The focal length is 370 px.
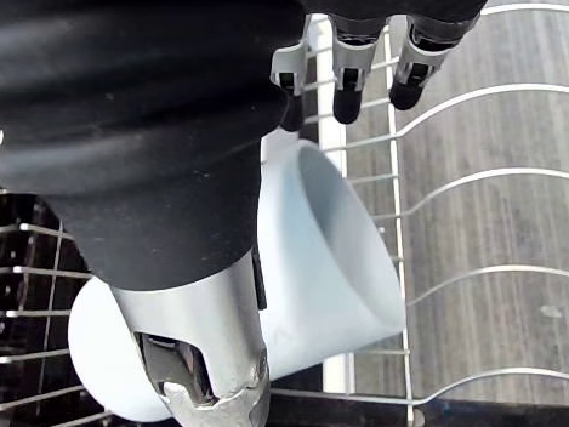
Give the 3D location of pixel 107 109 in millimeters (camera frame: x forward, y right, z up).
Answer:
(49, -23, 13)

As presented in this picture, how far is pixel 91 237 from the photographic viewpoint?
2.50 inches

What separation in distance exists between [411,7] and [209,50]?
0.06m

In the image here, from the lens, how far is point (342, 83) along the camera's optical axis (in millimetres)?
157

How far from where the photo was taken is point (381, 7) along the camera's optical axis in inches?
3.20

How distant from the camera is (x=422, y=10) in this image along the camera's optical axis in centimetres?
8.3

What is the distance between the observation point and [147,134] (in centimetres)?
5.1

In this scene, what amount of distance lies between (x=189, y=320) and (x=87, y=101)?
0.04 meters

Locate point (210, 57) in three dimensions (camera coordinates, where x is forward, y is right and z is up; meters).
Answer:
(0.049, -0.010, 0.021)

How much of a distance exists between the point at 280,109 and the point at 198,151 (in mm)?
18

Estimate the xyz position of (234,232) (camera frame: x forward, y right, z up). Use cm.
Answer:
(6.8, -0.9, -0.3)

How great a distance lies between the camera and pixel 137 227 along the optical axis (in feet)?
0.20

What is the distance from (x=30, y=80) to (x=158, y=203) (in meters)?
0.02

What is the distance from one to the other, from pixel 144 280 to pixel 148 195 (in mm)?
19

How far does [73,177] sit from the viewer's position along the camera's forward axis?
0.05 meters

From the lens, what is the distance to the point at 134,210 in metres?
0.06

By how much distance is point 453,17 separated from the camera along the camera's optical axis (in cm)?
8.8
